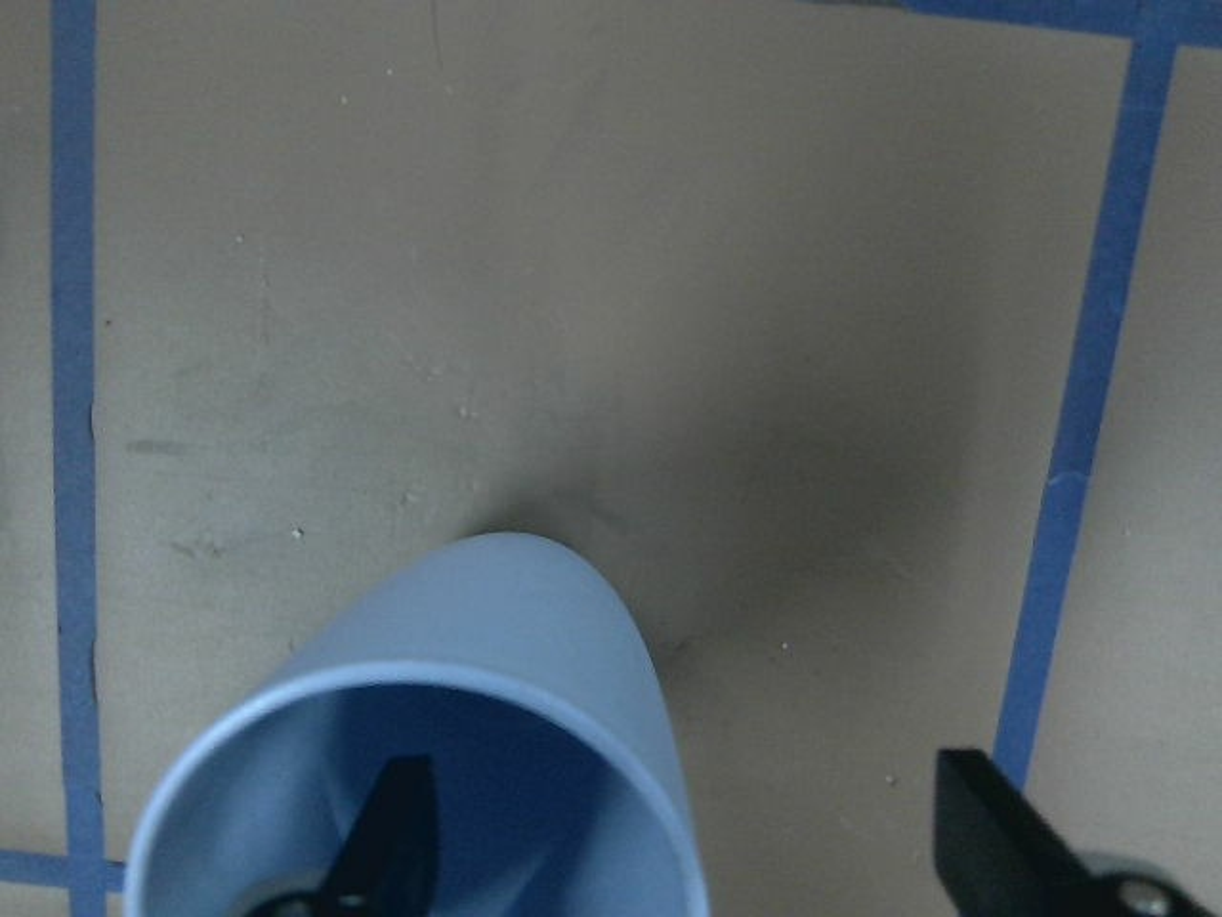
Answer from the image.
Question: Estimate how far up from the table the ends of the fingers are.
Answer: approximately 0.061 m

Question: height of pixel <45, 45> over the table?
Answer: approximately 0.000 m

